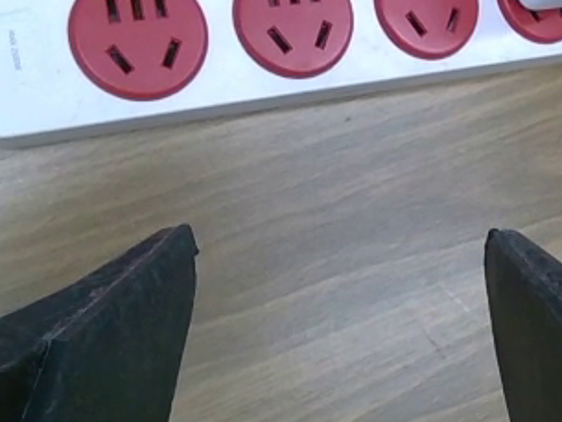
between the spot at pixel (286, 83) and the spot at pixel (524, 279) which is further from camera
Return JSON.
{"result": "spot at pixel (286, 83)"}
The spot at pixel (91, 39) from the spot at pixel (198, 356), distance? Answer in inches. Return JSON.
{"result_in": 4.0}
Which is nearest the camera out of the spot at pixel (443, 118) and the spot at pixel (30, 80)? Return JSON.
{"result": "spot at pixel (30, 80)"}
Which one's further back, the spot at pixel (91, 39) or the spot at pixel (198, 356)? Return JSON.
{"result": "spot at pixel (198, 356)"}
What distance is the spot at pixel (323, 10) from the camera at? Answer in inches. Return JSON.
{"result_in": 8.4}
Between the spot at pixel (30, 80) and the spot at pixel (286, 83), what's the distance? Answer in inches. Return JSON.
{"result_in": 2.7}
